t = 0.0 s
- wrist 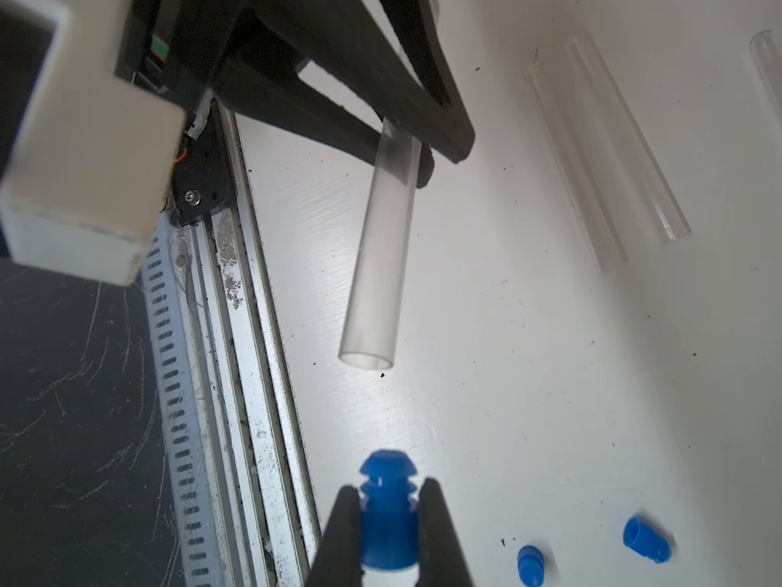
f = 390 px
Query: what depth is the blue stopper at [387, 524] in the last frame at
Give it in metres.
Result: approximately 0.086 meters
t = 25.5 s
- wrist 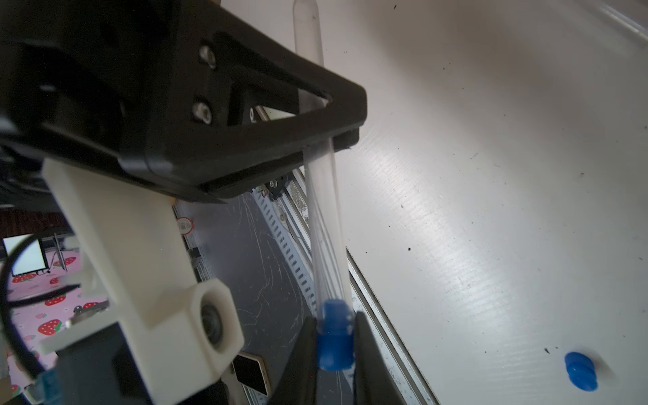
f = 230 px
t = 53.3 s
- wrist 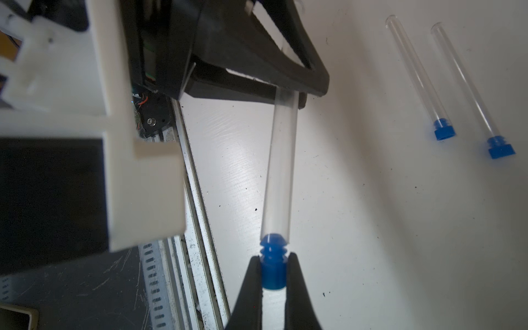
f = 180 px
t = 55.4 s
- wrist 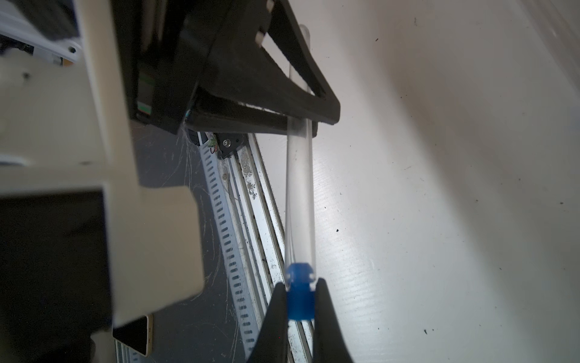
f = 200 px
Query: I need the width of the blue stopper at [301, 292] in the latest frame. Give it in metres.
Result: approximately 0.012 meters
